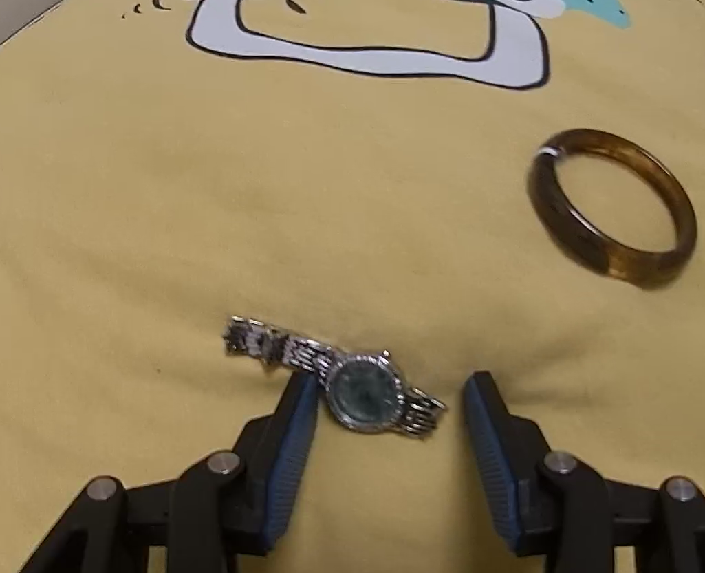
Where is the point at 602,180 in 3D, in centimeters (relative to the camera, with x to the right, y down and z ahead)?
(10.2, -4.4, 14.8)

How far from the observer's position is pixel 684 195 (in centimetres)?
13.6

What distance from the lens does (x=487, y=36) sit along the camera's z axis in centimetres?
21.2

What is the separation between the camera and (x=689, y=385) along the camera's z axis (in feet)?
0.34

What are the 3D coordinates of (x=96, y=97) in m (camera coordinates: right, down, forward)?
(-0.160, -0.112, 0.205)

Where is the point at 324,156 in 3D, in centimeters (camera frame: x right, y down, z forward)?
(-1.1, -5.0, 15.9)

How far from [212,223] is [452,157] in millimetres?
95

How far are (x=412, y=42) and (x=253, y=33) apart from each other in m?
0.10

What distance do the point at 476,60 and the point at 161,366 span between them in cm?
20.7

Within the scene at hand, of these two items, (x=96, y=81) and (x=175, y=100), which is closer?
(x=175, y=100)

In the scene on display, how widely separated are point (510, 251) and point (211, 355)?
0.330ft

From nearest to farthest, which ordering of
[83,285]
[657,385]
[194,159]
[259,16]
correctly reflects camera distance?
[657,385] → [83,285] → [194,159] → [259,16]

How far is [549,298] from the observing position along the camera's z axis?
4.86 inches

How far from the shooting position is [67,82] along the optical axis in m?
0.23

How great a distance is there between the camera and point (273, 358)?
119 mm

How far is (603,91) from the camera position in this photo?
0.18 meters

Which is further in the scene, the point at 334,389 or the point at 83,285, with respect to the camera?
the point at 83,285

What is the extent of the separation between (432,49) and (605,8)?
250 mm

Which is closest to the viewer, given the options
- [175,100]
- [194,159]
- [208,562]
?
[208,562]

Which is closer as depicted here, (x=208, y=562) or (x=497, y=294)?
(x=208, y=562)

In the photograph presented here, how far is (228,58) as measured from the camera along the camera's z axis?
0.21 m

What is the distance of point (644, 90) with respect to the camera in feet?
0.61

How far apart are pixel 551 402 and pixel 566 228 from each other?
6.2 cm
